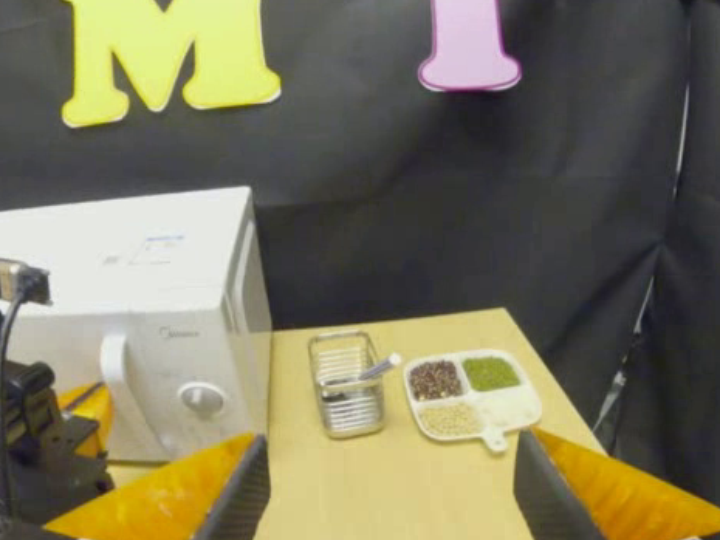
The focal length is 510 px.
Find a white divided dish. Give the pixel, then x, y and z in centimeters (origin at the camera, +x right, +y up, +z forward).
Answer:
(473, 393), at (13.9, -17.6, 58.5)

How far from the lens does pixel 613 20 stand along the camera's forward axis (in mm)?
695

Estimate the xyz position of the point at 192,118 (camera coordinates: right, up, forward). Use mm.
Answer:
(-269, 272, 722)

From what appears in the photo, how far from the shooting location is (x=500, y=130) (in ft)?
2.574

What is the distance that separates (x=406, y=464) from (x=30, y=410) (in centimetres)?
39.8

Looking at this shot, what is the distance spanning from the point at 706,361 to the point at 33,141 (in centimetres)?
135.5

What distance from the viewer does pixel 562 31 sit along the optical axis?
70.5cm

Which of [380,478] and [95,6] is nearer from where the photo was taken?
[380,478]

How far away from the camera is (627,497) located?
0.094m

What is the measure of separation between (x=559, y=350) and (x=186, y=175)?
0.878 meters

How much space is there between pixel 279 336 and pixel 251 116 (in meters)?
0.398

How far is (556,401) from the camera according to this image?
57.0 centimetres

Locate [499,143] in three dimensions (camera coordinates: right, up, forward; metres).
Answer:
(0.238, 0.246, 0.796)

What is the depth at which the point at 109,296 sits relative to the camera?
397 mm

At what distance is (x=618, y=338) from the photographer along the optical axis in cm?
105.0

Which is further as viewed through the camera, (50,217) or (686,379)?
(686,379)

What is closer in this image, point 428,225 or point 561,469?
point 561,469

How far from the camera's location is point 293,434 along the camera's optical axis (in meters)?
0.564
